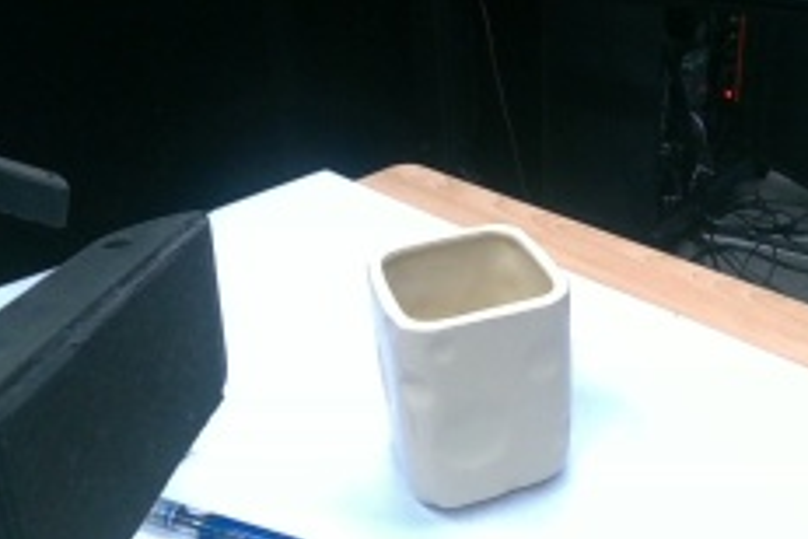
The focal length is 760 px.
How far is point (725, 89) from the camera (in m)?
2.119
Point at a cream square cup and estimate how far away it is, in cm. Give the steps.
Location: (456, 446)
Opposite edges: (464, 231), (491, 496)
Apparent size = √((491 − 464)² + (496 − 231)²) = 266 px
Actual size ≈ 12.6 cm
Distance from the camera = focal length × actual size ÷ apparent size = 760 × 12.6 ÷ 266 = 36.0 cm
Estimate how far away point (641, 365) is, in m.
0.459
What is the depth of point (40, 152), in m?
1.162
